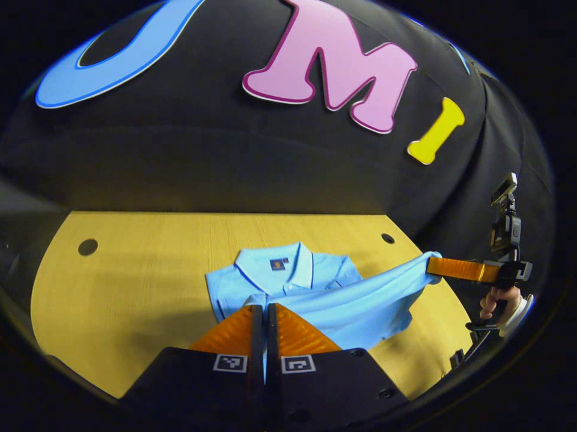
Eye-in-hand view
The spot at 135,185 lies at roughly twenty-nine centimetres from the camera.
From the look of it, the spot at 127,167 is twenty-five centimetres from the camera.
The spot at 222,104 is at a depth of twenty-three centimetres.
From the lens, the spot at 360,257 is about forty-seven centimetres away.
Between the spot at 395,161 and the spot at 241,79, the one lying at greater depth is the spot at 395,161.
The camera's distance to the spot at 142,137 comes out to twenty-one centimetres.
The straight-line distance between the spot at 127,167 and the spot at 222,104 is twenty-one centimetres.
